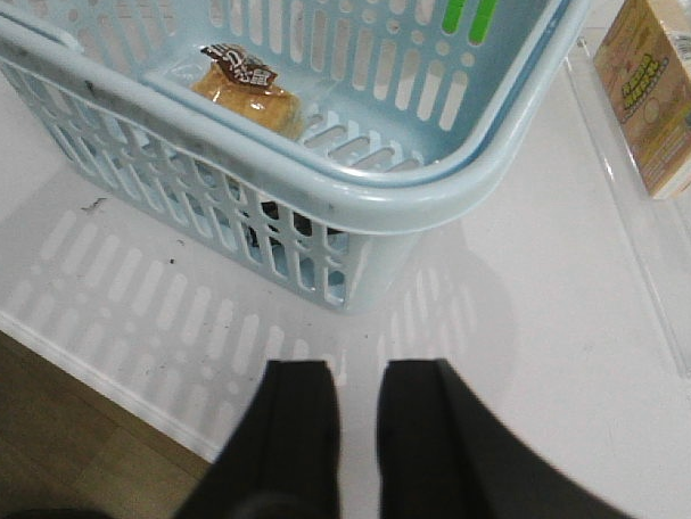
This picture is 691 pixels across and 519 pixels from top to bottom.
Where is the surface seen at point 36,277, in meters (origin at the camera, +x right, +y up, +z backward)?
(-0.206, -0.012, -0.378)

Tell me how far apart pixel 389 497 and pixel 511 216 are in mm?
378

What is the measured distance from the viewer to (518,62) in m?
0.24

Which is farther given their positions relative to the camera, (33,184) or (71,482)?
(71,482)

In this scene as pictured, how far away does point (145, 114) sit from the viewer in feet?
0.72

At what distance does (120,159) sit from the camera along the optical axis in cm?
33.3

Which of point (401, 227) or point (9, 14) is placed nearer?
point (401, 227)

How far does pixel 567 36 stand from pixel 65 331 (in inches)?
13.12

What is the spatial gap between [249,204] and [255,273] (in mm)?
119

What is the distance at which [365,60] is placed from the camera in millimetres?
438

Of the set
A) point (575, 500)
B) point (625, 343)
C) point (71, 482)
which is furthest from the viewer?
point (71, 482)

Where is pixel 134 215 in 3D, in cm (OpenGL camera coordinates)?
(-15.2, 3.2, -40.6)

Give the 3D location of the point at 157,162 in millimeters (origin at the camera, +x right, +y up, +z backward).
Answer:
(-101, 52, -301)

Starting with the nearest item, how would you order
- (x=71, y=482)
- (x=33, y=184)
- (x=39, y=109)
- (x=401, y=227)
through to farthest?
(x=401, y=227) → (x=39, y=109) → (x=33, y=184) → (x=71, y=482)

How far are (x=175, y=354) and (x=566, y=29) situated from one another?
0.28 m

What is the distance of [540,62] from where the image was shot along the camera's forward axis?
243mm

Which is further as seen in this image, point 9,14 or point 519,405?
point 519,405

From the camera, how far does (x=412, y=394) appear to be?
0.10 metres

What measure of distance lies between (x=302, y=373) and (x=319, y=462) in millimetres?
26

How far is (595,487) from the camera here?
34.0cm

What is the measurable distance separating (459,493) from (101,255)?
14.29 inches

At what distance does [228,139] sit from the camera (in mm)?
207

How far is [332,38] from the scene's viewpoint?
0.42m
